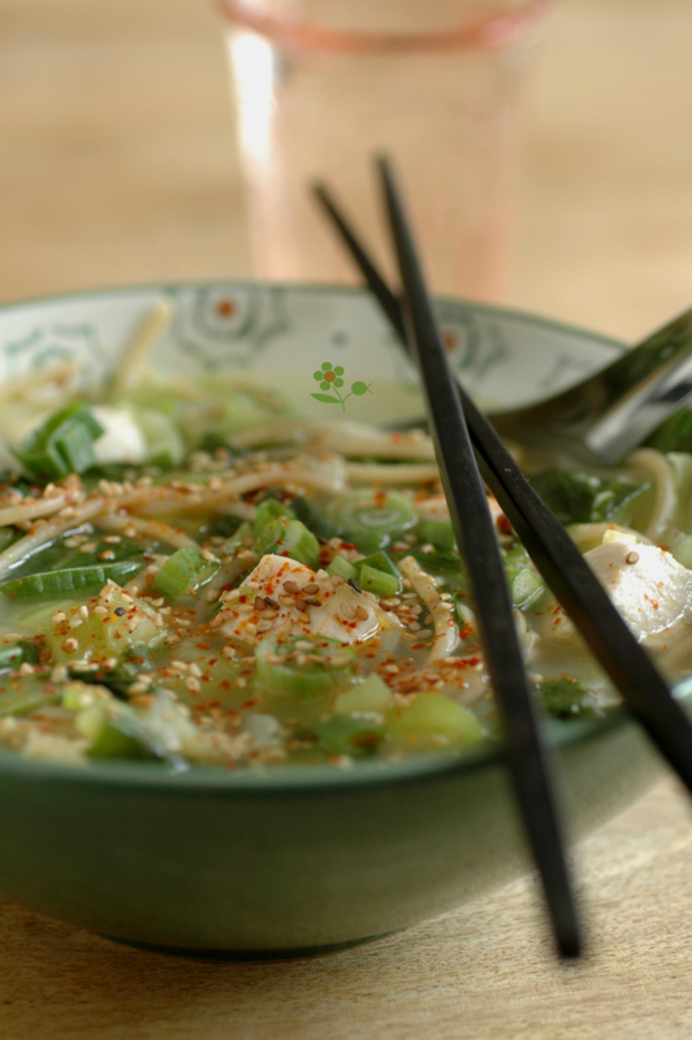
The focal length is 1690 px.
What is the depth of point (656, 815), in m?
0.447
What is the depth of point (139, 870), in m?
0.332
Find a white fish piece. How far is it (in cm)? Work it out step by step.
Position in the image: (298, 606)
Edge pixels: (224, 601), (399, 623)
Size in the image = √((399 - 224)² + (623 - 601)²) = 176 px
Physical size ≈ 4.4 cm
Distance = focal length · physical size / size in the image = 1690 · 4.4 / 176 = 42.3 cm
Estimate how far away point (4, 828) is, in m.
0.333
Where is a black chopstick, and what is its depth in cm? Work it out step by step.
Position in the image: (484, 584)
Edge pixels: (386, 168), (575, 954)
Size in the image = √((575 - 386)² + (954 - 168)²) = 808 px
Physical size ≈ 16.1 cm
Distance = focal length · physical size / size in the image = 1690 · 16.1 / 808 = 33.7 cm
